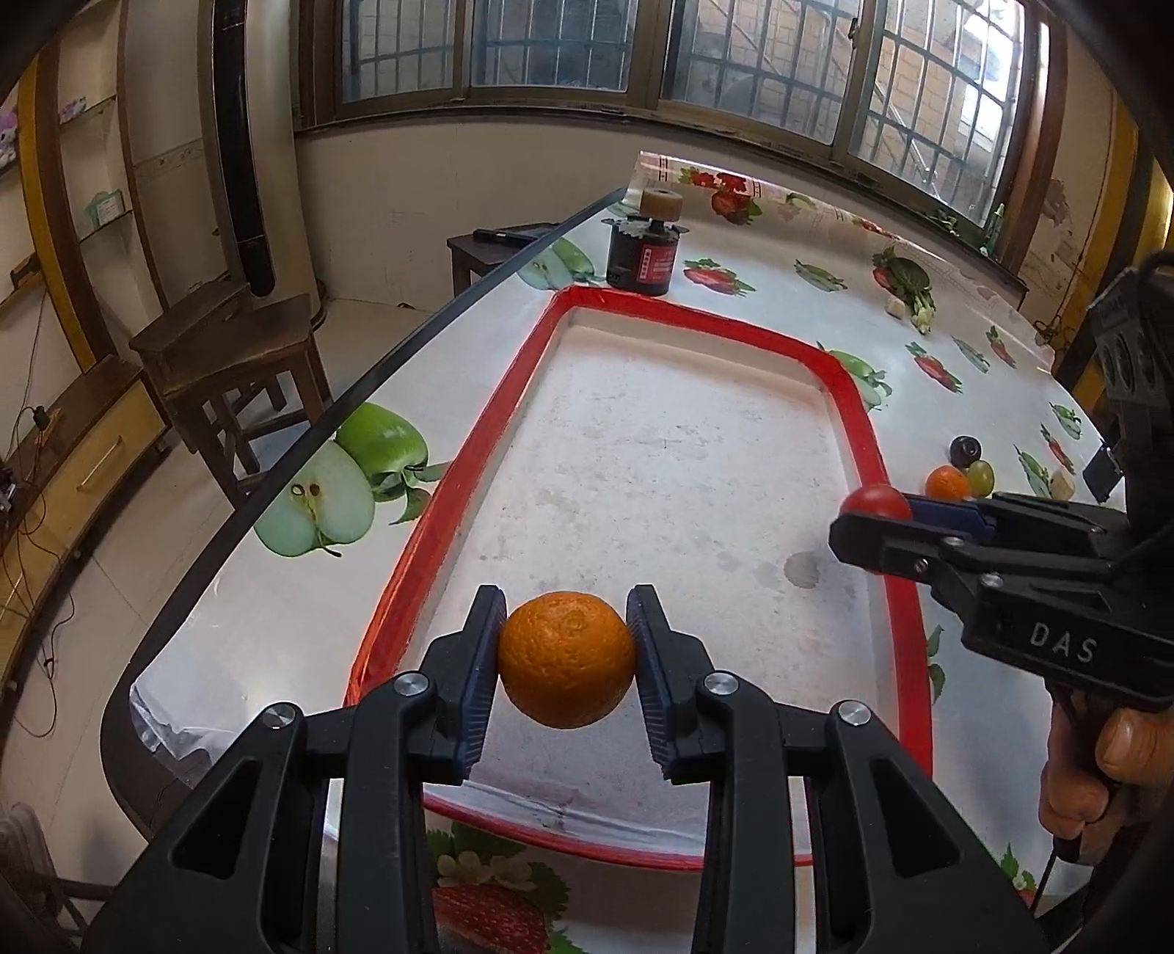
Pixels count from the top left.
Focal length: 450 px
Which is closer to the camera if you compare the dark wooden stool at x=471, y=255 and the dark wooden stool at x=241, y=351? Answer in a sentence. The dark wooden stool at x=241, y=351 is closest.
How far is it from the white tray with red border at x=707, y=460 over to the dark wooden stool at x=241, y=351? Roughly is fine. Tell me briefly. Approximately 98 centimeters.
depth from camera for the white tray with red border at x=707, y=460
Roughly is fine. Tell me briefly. 23 centimeters from the camera.
